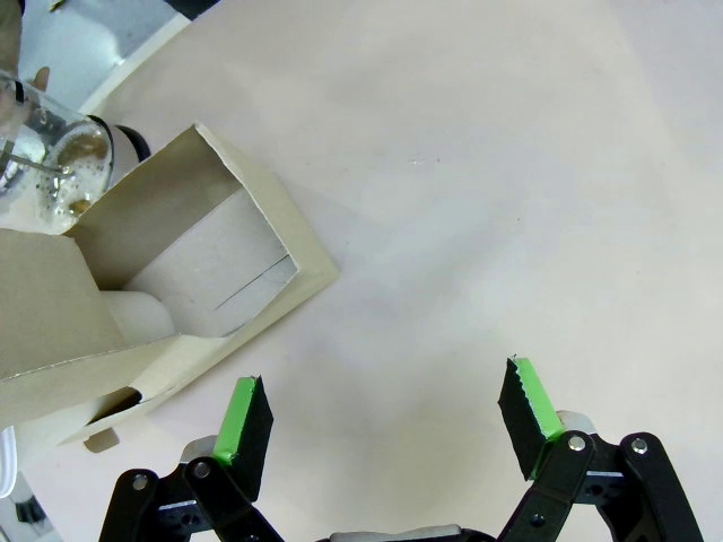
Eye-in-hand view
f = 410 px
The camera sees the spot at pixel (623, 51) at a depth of 0.22 metres.
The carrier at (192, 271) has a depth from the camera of 0.26 metres.
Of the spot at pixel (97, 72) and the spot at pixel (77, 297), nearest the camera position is the spot at pixel (77, 297).
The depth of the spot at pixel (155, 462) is 0.26 metres.
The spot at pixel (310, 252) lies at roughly 0.21 metres from the camera.
